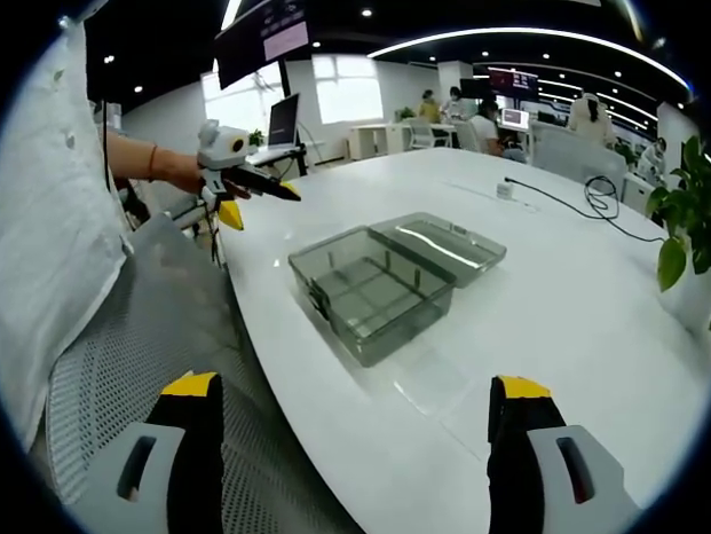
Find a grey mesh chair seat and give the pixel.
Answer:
(163, 323)

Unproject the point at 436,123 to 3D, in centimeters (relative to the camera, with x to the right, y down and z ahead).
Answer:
(151.0, -269.3, 377.3)

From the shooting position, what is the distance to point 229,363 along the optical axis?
0.206m

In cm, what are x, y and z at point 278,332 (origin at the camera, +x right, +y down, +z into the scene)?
(-8.5, 7.3, 25.3)

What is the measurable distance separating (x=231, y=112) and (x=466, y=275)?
16.982 ft

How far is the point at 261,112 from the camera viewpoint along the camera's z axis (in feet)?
12.636

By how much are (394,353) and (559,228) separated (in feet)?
1.439

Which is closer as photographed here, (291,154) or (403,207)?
(403,207)

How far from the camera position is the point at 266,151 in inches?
40.26

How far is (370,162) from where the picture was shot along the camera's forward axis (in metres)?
0.964

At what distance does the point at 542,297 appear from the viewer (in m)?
0.235

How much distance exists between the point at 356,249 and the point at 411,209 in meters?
0.211

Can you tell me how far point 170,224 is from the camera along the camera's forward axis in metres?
0.281

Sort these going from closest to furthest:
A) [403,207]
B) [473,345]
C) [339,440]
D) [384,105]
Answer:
1. [339,440]
2. [473,345]
3. [403,207]
4. [384,105]

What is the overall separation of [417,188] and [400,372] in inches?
20.17

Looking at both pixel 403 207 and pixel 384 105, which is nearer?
pixel 403 207

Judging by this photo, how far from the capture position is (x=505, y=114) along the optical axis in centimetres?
194.9

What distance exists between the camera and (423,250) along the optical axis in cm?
30.6
